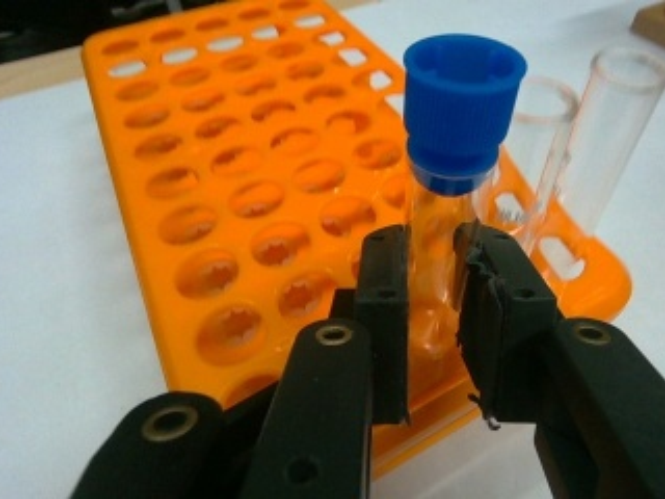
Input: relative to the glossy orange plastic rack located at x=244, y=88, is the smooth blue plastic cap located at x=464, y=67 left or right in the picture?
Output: Right
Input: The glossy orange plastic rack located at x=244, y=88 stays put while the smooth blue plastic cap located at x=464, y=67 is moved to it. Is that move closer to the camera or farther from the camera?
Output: Farther
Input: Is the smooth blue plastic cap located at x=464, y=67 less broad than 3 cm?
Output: Yes
